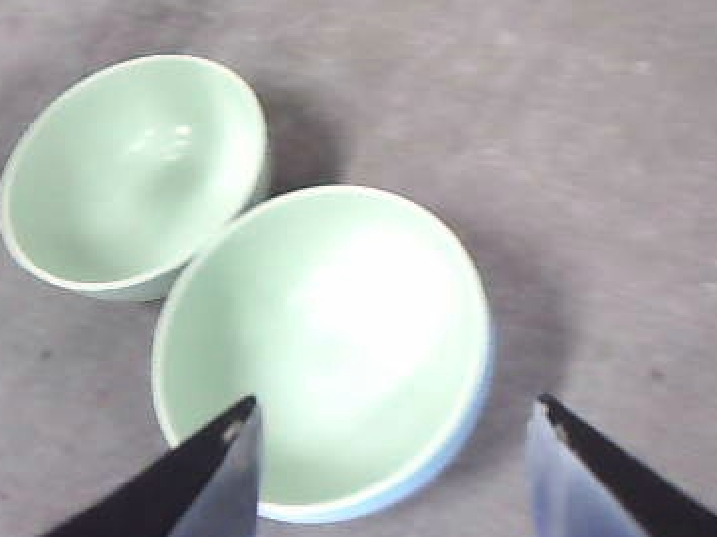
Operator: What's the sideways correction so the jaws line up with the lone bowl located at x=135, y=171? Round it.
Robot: left: 15 centimeters
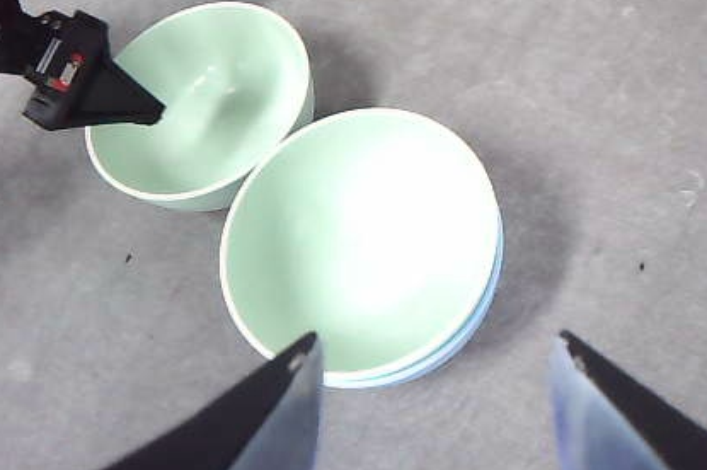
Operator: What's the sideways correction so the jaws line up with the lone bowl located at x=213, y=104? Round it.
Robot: left: 15 centimeters
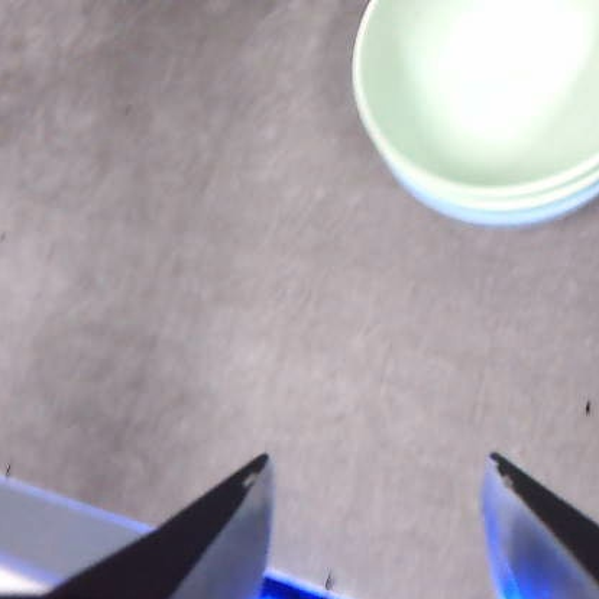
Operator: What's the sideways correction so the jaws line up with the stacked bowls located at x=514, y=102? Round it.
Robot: right: 8 centimeters
